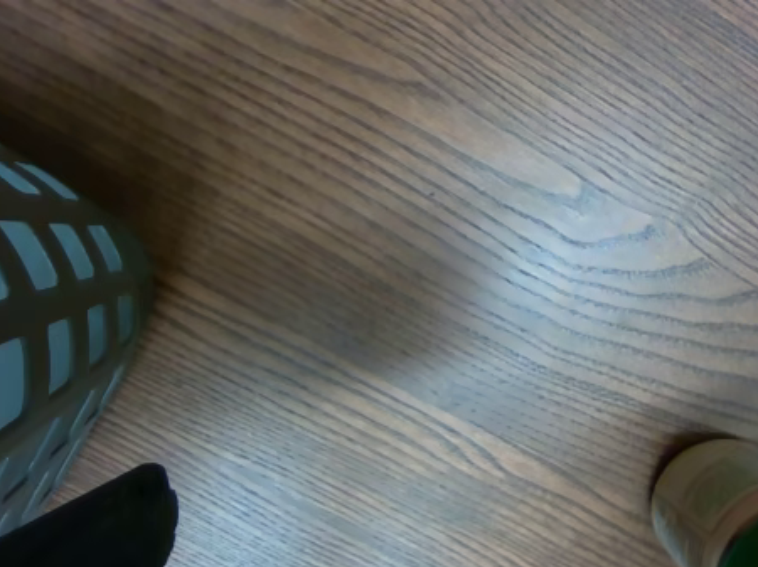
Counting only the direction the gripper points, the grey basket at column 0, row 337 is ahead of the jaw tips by 0.03m.
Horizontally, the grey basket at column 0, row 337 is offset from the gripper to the left.
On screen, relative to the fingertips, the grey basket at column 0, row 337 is higher.
